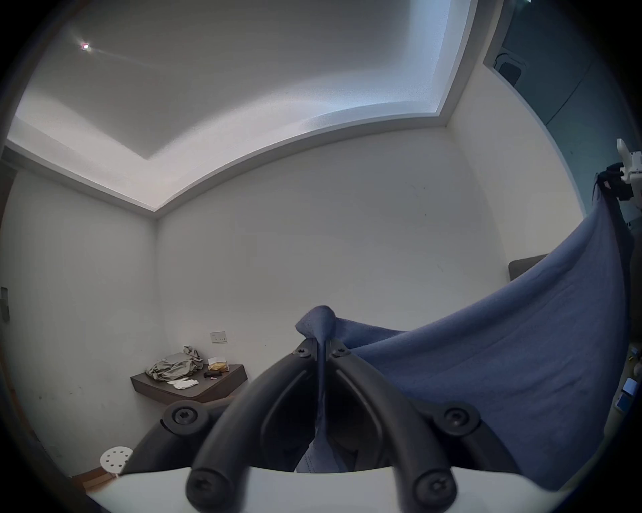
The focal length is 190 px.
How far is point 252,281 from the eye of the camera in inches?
53.85

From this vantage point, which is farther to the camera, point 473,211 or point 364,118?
point 364,118

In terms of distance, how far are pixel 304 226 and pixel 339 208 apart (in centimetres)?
28.1

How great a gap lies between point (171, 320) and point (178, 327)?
0.114 m

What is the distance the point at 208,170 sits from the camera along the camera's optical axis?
144.4 cm

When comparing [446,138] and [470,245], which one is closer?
[470,245]

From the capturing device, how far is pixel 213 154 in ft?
4.907

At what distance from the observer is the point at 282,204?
1414mm

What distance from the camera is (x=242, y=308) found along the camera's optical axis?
135.3 centimetres

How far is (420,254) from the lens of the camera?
1.203 meters

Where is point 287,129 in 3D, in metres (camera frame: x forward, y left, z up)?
(1.399, 0.294, 1.112)

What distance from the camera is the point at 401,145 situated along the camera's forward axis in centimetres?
133.5

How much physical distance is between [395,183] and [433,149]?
0.559 metres

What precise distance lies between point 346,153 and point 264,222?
86.5cm

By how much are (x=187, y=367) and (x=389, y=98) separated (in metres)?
2.844

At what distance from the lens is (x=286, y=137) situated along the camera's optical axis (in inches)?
54.88

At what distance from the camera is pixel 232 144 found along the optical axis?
4.777 ft

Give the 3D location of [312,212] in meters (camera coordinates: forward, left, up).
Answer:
(1.364, 0.062, 0.325)

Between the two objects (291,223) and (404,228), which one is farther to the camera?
(291,223)

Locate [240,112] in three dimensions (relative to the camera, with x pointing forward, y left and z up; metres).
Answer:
(1.202, 0.677, 1.227)

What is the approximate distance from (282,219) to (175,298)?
131.3 cm
